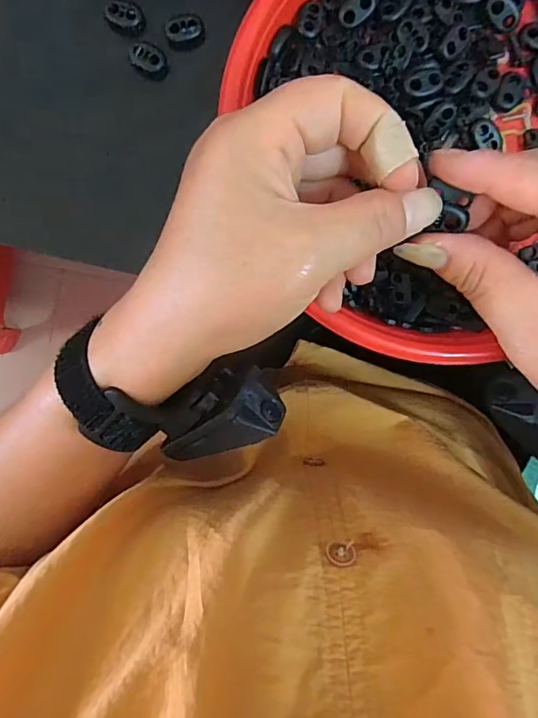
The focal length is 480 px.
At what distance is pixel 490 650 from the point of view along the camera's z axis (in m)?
0.187

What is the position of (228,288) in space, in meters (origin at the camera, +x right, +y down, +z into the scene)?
(-0.014, -0.025, 0.166)

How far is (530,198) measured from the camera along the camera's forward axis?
16.8cm

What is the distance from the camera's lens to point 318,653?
0.197m

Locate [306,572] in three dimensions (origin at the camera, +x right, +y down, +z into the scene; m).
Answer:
(0.016, 0.091, 0.216)

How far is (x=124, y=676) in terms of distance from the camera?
168 mm

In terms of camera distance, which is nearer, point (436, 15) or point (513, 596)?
point (513, 596)

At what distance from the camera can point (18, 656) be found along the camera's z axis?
7.06 inches

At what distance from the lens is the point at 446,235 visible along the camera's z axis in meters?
0.194

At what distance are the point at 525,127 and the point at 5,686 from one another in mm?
358

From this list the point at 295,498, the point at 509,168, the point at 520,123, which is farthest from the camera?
the point at 520,123

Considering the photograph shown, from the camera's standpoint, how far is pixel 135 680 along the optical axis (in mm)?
167

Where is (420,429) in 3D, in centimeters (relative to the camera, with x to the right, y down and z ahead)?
(9.3, 4.3, 31.3)

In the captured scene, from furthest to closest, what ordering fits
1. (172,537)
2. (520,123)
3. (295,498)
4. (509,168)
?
(520,123)
(295,498)
(172,537)
(509,168)

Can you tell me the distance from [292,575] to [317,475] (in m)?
0.072

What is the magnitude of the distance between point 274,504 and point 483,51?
0.872 ft

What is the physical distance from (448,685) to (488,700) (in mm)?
13

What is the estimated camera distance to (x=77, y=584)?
0.207m

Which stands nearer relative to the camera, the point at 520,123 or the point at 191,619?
the point at 191,619

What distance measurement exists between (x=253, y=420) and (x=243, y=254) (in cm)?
8.9

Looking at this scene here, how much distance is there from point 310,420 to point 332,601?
0.120 meters

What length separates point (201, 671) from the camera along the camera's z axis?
16.8 centimetres

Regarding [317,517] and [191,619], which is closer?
[191,619]
